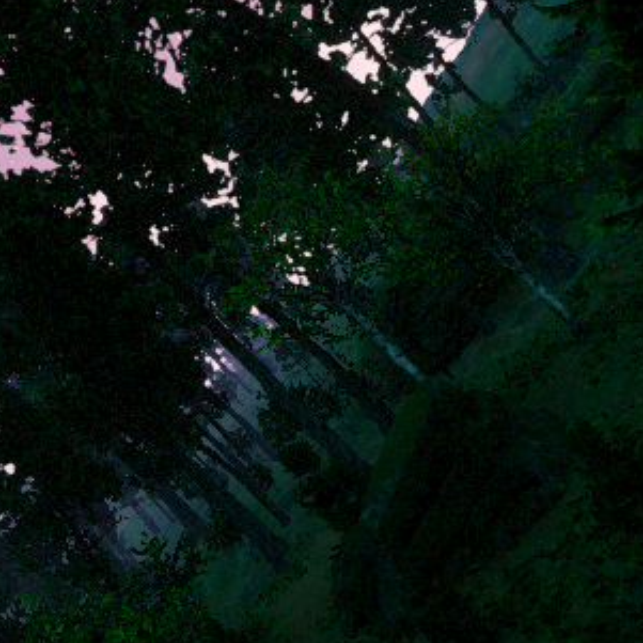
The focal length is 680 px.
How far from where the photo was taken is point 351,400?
64.6m

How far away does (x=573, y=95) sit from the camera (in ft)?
180

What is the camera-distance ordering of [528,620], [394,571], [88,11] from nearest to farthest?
[528,620] < [394,571] < [88,11]

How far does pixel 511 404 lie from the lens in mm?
26150

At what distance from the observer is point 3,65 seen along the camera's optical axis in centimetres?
3489

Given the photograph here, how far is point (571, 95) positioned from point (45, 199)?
37281mm

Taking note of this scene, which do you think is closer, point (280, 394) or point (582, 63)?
point (280, 394)

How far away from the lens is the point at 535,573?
63.9ft

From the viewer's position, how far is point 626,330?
87.8 ft

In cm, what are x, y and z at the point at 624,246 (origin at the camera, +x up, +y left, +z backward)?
(318, -1426, -3787)

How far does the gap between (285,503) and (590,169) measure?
102 ft

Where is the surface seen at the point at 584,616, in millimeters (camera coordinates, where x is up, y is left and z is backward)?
(-6843, -5862, -16205)

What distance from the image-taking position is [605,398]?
950 inches

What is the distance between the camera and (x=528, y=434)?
24347mm

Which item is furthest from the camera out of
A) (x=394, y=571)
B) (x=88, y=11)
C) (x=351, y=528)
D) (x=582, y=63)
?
(x=582, y=63)

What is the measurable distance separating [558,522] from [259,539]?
1997 cm

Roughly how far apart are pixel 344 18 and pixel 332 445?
128 feet

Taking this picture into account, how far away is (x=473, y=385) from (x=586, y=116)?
23.2 m

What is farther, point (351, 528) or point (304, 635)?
point (304, 635)

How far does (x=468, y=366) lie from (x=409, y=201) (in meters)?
17.4

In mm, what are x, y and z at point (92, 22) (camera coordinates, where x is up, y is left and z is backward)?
(16883, 13407, -40363)

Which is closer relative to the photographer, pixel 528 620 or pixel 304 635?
pixel 528 620

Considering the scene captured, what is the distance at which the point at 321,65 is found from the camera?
42.0 m
